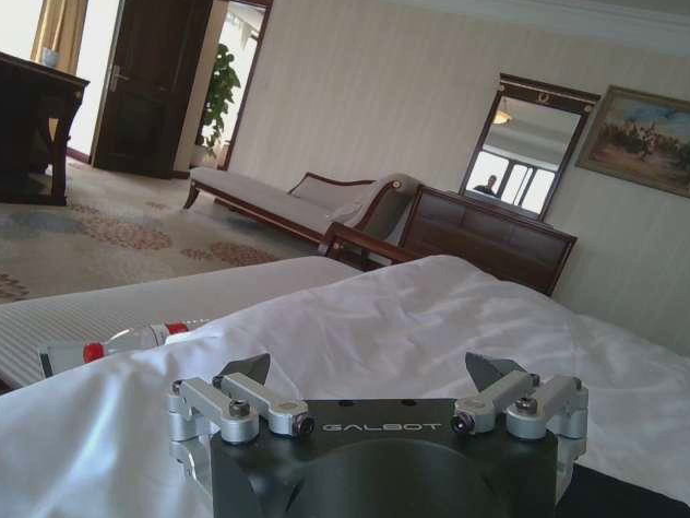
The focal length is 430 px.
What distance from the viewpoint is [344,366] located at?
51.6 centimetres

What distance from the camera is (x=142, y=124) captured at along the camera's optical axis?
435.9 cm

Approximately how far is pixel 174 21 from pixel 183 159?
1.42 metres

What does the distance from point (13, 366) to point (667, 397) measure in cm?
115.2

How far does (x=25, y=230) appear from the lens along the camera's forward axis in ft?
7.23

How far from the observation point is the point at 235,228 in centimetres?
363.3

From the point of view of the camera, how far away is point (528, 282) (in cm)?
300.9

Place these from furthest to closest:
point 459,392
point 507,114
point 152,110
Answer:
point 152,110 > point 507,114 > point 459,392

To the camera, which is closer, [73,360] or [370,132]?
[73,360]

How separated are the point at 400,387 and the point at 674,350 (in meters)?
3.49

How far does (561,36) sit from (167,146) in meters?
3.87

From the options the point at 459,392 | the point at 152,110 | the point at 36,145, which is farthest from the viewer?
the point at 152,110

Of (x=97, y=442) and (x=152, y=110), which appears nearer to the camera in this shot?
(x=97, y=442)

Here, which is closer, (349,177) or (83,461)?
(83,461)

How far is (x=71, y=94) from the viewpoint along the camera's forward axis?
8.414ft

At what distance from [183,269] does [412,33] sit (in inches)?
108.50

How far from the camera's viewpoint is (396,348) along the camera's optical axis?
635 millimetres

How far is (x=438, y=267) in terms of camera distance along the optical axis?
137.2cm

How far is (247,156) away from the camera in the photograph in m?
4.36

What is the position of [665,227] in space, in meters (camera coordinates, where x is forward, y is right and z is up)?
(3.061, 2.296, 0.222)

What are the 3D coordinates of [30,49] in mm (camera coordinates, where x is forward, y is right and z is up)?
(4081, -2981, 1980)

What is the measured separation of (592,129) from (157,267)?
10.295 ft

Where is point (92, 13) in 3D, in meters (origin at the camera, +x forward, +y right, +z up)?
(4.012, -2.352, 2.283)
